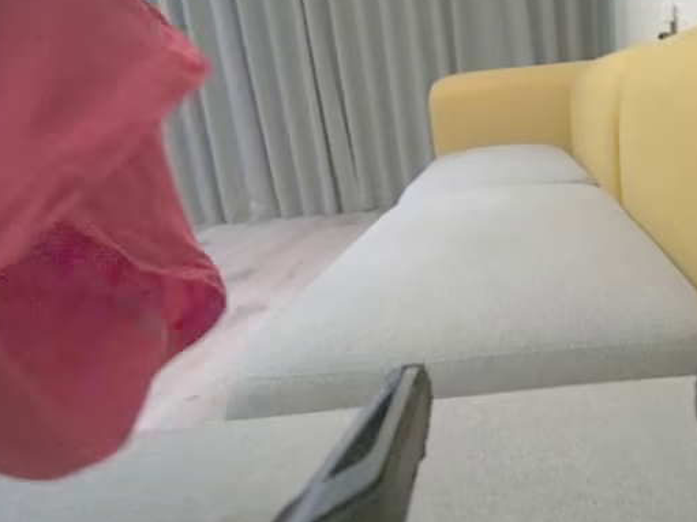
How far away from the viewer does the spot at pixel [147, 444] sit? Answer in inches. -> 20.2
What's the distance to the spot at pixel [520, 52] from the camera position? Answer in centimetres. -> 364.7
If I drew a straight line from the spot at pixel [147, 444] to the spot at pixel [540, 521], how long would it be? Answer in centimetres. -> 30.1
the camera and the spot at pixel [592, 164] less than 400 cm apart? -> yes
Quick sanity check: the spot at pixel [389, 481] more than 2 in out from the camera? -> yes
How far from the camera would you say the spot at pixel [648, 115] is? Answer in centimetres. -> 124.4
